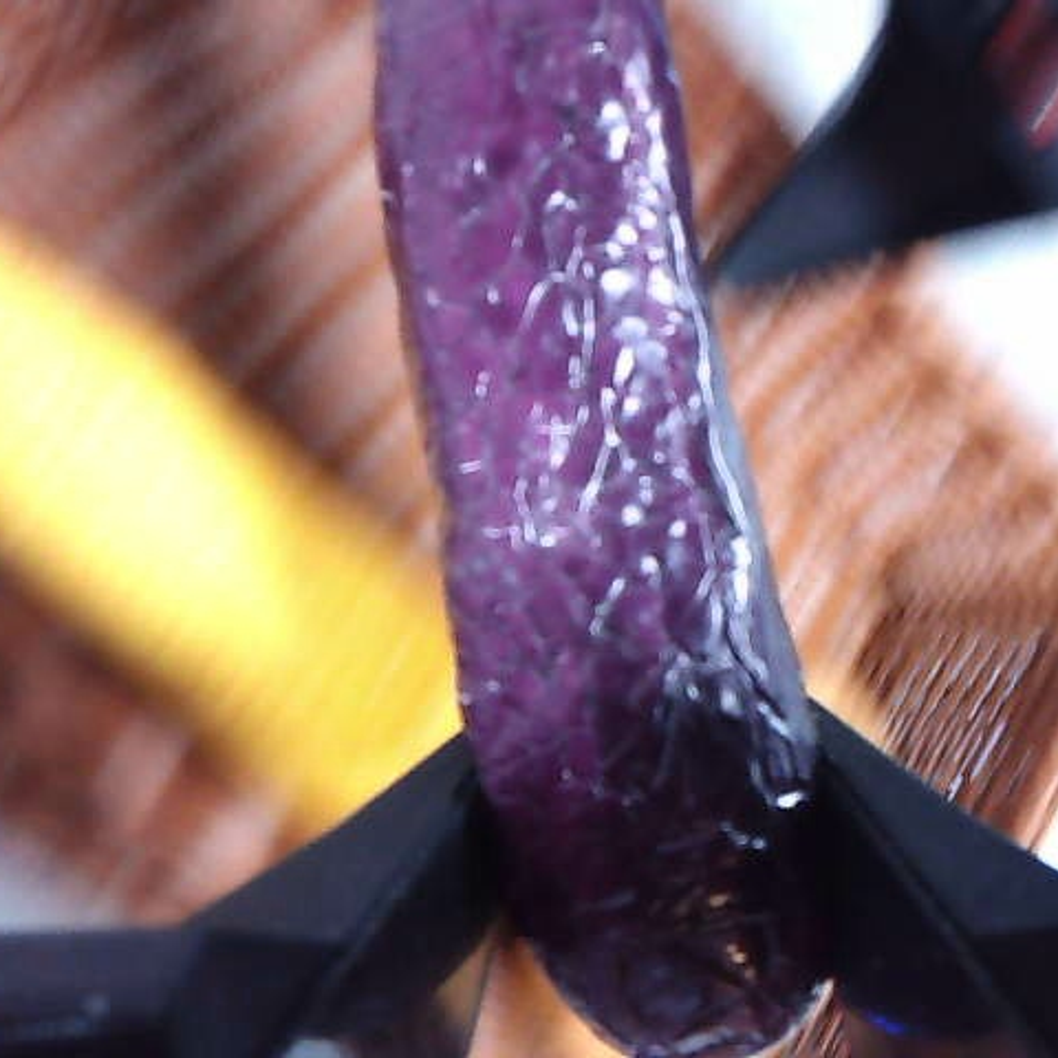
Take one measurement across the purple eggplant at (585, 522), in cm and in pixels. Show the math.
Real span ≈ 3.1 cm
Edges: (445, 552), (751, 487)
Span in the image = √((751 − 445)² + (552 − 487)²) = 313 px
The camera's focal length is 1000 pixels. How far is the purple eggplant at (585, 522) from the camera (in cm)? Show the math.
Distance = focal length × real span / span in the image = 1000 × 3.1 / 313 = 9.9 cm
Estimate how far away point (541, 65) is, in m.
0.10
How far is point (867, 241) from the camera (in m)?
0.20
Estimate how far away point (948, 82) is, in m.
0.20
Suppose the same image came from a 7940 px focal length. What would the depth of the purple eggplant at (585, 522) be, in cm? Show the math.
Distance = focal length × real span / span in the image = 7940 × 3.1 / 313 = 78.6 cm
